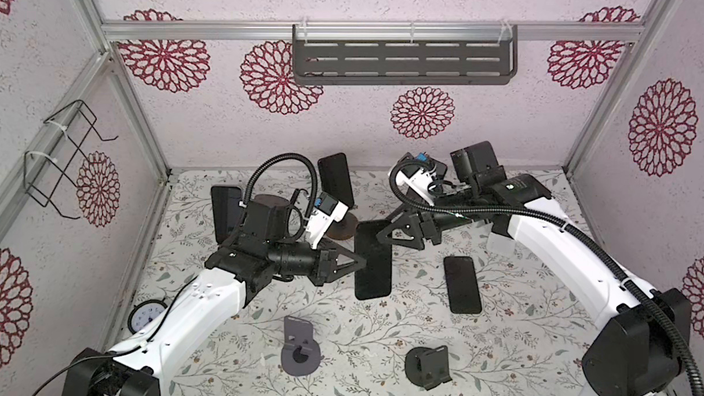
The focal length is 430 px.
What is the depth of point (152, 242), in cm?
111.5
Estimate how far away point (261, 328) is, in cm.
93.6
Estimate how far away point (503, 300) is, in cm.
98.0
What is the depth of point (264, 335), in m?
0.927
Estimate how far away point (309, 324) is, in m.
0.809
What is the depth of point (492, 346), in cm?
91.1
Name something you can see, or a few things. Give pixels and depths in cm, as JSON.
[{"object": "front left grey round stand", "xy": [301, 353], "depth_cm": 84.6}, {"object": "front right black stand", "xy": [423, 360], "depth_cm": 80.3}]
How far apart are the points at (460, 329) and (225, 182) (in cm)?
73.2
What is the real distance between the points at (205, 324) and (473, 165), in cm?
44.4
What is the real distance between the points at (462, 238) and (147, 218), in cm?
85.3
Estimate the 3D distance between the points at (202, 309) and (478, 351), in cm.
61.3
